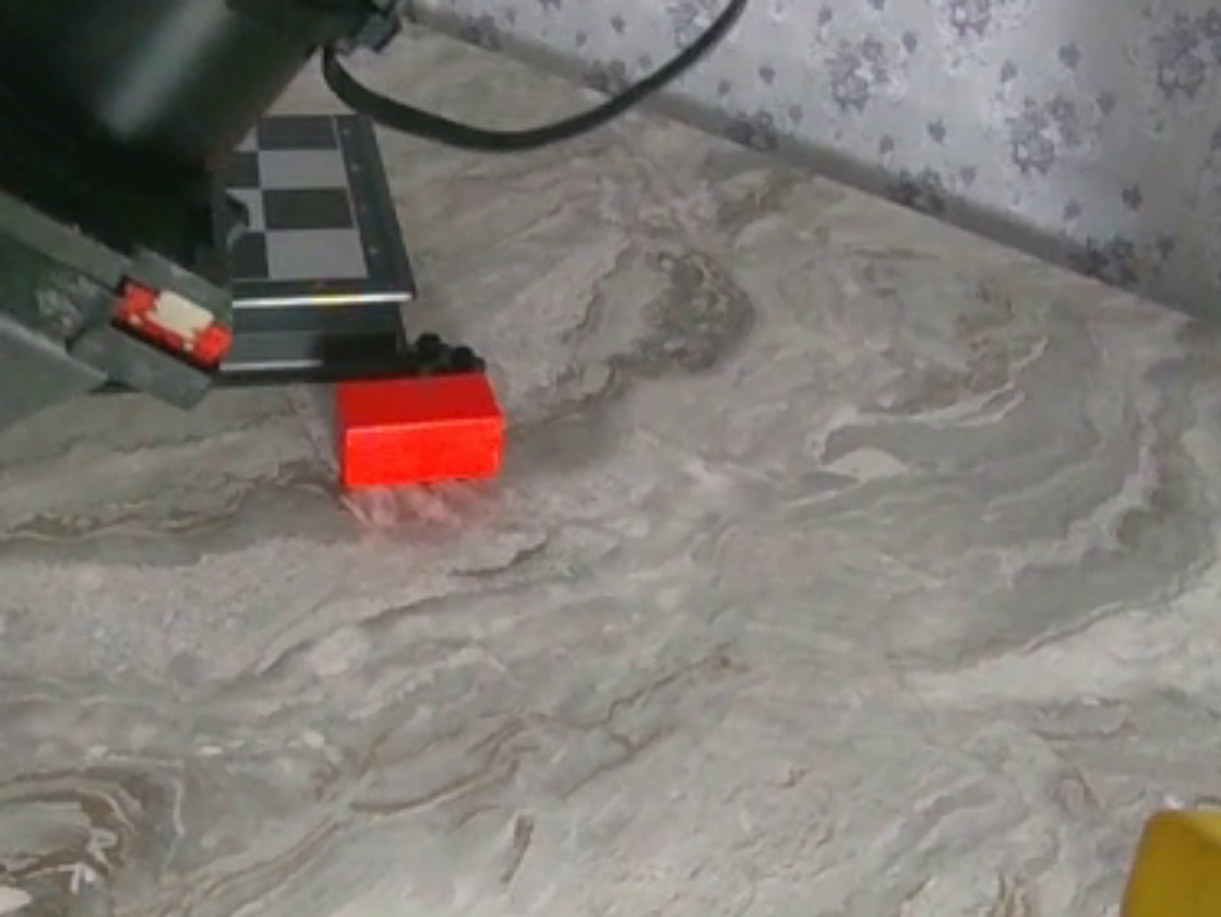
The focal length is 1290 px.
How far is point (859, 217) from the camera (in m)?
0.69
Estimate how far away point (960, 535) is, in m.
0.49
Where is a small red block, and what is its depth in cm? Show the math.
Position in the image: (420, 430)
Opposite edges: (338, 439), (500, 423)
Size in the image = √((500 − 338)² + (439 − 423)²) = 163 px
Real size ≈ 6.1 cm
Depth = focal length × real size ÷ size in the image = 1290 × 6.1 ÷ 163 = 48.3 cm
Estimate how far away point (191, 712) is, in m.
0.40
